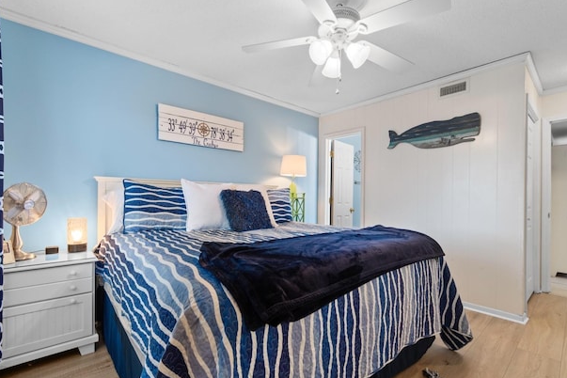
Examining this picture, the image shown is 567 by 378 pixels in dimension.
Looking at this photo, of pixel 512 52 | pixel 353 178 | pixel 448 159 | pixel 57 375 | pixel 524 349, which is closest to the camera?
pixel 57 375

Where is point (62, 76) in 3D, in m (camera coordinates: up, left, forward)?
(0.90, 1.77, 2.24)

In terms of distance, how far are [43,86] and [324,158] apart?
3.34m

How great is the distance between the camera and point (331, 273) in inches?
47.2

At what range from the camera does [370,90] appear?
341 centimetres

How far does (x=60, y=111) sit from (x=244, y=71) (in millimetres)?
1658

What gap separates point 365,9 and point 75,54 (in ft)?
7.56

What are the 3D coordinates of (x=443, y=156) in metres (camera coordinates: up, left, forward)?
(0.35, -1.71, 3.00)

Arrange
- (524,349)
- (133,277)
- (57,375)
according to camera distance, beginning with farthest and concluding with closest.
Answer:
1. (524,349)
2. (57,375)
3. (133,277)

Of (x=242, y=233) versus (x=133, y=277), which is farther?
(x=242, y=233)

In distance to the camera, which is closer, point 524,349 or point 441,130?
point 524,349

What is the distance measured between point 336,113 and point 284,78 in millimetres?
1343

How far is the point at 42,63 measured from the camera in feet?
7.08

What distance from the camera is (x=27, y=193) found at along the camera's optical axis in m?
1.88

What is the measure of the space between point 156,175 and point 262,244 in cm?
175

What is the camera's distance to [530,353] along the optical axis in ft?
6.43

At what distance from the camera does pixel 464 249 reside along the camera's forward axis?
9.24 ft

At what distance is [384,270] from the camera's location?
143 cm

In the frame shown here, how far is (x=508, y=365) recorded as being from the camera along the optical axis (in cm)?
181

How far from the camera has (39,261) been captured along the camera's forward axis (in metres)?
1.76

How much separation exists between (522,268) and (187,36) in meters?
3.50

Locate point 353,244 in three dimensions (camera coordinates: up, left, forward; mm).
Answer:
(-302, -376, 1508)

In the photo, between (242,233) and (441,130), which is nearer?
(242,233)
